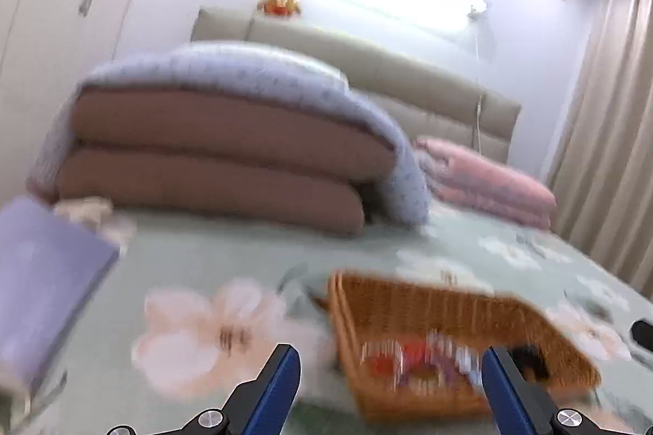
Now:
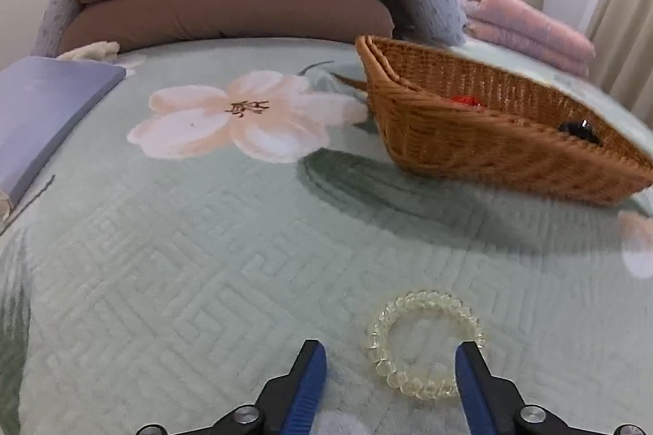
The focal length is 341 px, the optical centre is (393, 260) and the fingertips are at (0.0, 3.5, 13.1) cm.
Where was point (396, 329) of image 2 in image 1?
out of view
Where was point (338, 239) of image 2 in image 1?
out of view
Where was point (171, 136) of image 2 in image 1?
[170, 366]
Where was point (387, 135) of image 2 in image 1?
[352, 388]
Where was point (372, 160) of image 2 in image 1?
[340, 412]
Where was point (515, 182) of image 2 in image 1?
[460, 415]
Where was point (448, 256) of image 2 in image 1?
out of view
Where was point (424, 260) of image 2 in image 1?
out of view
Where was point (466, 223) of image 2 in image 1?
out of view
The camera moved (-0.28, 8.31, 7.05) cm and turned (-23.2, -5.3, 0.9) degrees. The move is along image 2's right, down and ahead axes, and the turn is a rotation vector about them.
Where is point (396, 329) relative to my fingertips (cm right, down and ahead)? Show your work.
Same point in image 1: out of view, so can't triangulate
Depth by eye ≈ 14.4 cm
Right of the camera = (x − centre x) × depth ÷ focal length = (396 − 393) × 14.4 ÷ 341 = 0.1 cm
Down from the camera = (y − centre y) × depth ÷ focal length = (329 − 260) × 14.4 ÷ 341 = 2.9 cm
From the fingertips = (right, down, depth) − fingertips = (0.1, 2.9, 14.4) − (0.0, 3.5, 13.1) = (0.1, -0.6, 1.3) cm
Between the fingers? maybe
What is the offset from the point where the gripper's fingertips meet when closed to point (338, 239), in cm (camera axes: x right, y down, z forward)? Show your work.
Same point in image 1: out of view, so can't triangulate
Depth by eye ≈ 17.4 cm
Right of the camera = (x − centre x) × depth ÷ focal length = (338 − 393) × 17.4 ÷ 341 = -2.8 cm
Down from the camera = (y − centre y) × depth ÷ focal length = (239 − 260) × 17.4 ÷ 341 = -1.1 cm
From the fingertips = (right, down, depth) − fingertips = (-2.8, -1.1, 17.4) − (0.0, 3.5, 13.1) = (-2.8, -4.6, 4.3) cm
Between the fingers? no
